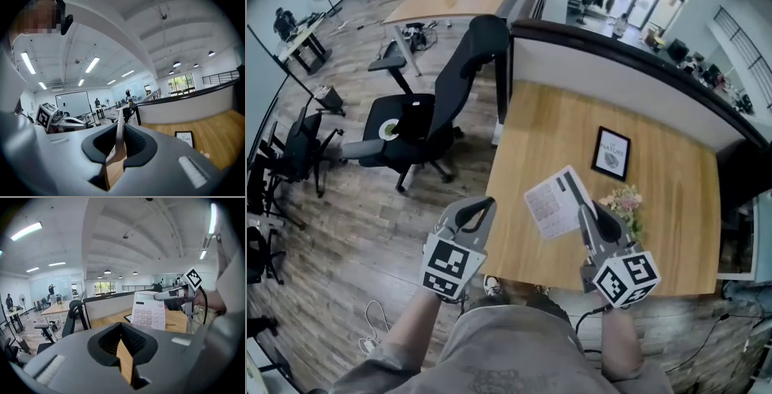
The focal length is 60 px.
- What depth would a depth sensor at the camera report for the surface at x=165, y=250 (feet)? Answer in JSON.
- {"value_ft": 11.4}
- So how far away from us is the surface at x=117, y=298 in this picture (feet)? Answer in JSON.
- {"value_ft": 2.8}
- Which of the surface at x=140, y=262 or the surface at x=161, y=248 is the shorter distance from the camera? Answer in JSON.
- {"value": "surface at x=161, y=248"}
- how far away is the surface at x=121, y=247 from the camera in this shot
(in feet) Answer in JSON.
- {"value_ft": 11.6}
